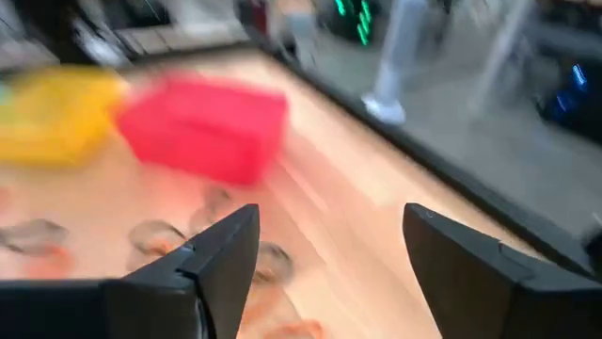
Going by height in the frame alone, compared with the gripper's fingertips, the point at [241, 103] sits higher.
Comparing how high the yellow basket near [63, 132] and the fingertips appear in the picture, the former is higher.
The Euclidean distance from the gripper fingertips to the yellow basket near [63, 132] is 0.37 m.
